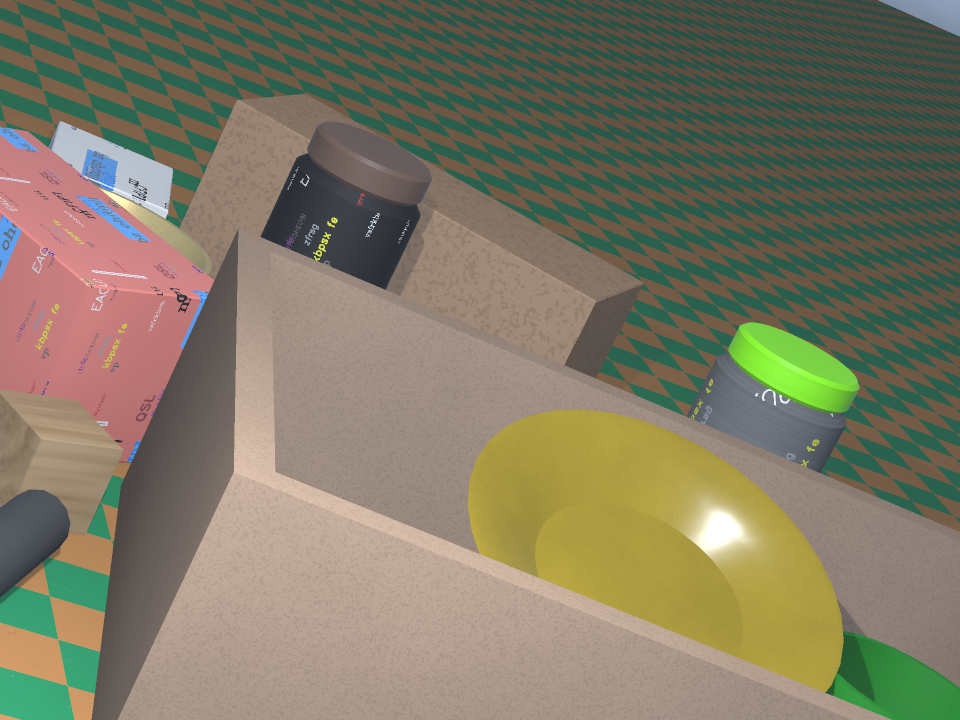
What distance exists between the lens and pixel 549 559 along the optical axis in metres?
0.933

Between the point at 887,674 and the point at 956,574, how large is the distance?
5.20 inches

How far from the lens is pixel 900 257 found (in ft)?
7.755

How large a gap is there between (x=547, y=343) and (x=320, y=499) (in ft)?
1.672

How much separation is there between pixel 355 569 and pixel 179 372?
0.246 metres

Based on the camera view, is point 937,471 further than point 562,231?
No

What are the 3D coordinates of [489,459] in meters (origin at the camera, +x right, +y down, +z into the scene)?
(0.003, 0.035, 0.936)

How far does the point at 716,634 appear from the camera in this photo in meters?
0.942

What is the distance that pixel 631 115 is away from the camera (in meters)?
2.409

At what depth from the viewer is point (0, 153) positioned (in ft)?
3.737

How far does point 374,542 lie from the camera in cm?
81.3

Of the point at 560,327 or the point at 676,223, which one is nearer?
the point at 560,327

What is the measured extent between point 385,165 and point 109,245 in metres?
0.148

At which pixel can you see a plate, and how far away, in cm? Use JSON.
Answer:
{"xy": [657, 537], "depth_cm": 96.8}

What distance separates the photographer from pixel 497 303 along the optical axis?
51.96 inches

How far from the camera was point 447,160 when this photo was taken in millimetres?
1898

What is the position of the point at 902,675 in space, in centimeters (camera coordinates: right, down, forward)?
(15.8, 11.8, 98.6)

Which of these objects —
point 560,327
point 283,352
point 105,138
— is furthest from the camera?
point 105,138
